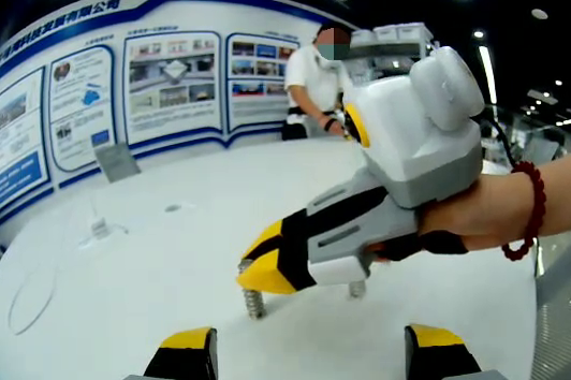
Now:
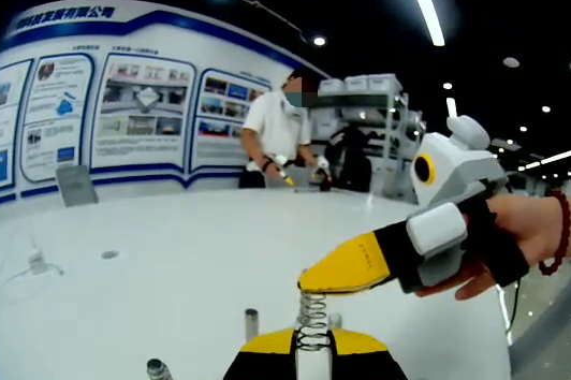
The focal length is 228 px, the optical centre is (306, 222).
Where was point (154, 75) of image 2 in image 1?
[177, 49]
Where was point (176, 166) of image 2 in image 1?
[215, 129]
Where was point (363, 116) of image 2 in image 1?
[396, 65]
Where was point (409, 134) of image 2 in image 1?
hidden
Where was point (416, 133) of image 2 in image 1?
hidden
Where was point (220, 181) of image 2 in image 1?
[261, 137]
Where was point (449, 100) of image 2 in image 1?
[481, 48]
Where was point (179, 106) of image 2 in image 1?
[209, 73]
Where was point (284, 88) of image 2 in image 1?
[316, 43]
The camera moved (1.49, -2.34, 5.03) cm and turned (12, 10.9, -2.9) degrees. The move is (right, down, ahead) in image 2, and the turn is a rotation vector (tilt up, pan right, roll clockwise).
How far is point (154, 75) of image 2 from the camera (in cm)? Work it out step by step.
In image 1: (177, 49)
Lens distortion: too large to triangulate
Estimated depth ≈ 138.5 cm
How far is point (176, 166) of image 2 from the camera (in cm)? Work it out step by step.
In image 1: (215, 129)
Lens distortion: too large to triangulate
Estimated depth ≈ 191.9 cm
